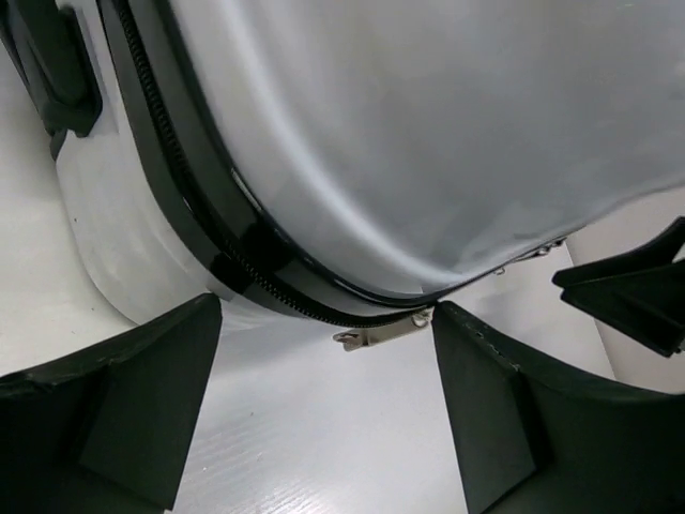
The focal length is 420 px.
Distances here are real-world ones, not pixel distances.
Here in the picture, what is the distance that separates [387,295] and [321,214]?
3.8 centimetres

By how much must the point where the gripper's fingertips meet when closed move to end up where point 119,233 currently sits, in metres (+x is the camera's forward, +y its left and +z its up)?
(0.014, 0.079, 0.029)

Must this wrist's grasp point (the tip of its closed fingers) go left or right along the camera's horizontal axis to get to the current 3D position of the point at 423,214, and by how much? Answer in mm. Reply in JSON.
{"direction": "right", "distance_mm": 27}

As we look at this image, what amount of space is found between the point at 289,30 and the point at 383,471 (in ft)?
0.935

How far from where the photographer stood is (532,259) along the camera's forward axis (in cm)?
64.7

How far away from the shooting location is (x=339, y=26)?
84mm

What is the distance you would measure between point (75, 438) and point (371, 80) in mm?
86

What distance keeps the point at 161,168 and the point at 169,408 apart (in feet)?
0.215

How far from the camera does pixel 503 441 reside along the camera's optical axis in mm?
84

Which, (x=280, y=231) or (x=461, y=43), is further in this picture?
(x=280, y=231)

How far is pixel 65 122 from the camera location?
161mm

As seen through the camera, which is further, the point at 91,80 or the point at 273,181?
the point at 91,80

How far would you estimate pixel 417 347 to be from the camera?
37.0cm

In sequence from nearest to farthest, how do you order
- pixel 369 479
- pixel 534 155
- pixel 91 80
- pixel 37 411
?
pixel 37 411 < pixel 534 155 < pixel 91 80 < pixel 369 479

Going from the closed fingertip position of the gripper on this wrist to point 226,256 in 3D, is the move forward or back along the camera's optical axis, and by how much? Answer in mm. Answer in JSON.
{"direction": "back", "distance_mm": 28}

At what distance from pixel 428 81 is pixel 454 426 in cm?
9.4

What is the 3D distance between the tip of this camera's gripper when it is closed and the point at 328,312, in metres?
0.021

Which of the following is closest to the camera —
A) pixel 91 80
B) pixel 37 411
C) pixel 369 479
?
pixel 37 411

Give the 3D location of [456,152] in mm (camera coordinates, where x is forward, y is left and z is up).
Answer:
(88, -25, 24)

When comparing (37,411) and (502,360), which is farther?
(502,360)

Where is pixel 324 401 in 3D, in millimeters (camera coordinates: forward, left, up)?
(275, 8, -90)

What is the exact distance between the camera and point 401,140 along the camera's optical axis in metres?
0.090

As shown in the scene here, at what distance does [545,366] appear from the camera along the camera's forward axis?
84 mm

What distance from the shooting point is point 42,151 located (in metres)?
0.195

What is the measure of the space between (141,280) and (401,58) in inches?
5.37

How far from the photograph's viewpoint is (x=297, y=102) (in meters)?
0.094

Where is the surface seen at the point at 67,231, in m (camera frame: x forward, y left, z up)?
(0.193, 0.125, 0.015)
